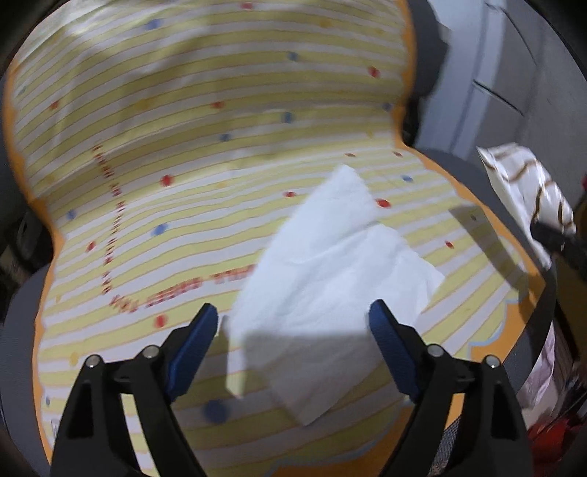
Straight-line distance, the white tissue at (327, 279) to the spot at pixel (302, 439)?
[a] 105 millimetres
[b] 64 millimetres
[a] 105 millimetres
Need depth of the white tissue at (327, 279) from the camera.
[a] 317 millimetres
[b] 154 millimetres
[b] 154 millimetres
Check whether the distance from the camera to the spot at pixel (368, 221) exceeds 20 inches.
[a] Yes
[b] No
[b] No
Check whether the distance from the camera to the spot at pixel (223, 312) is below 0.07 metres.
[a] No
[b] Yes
[a] No
